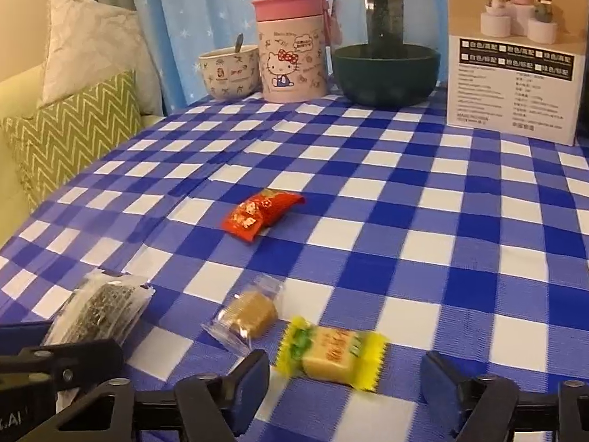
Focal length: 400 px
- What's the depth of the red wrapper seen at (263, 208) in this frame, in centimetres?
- about 23.6 cm
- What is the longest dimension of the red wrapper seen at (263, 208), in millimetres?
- about 44 mm
